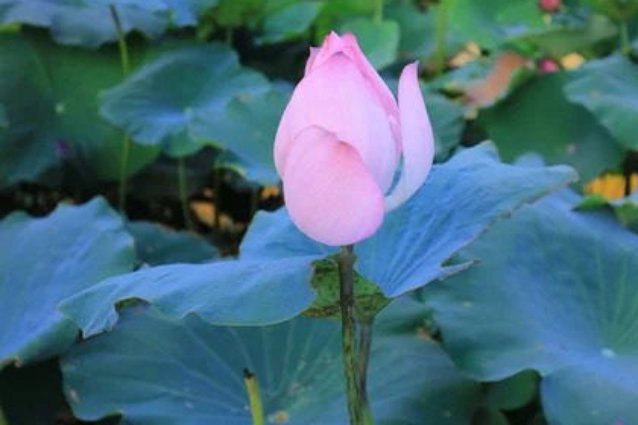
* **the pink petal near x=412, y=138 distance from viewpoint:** 80.8 cm.
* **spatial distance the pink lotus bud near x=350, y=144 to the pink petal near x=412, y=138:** 4.3 cm.
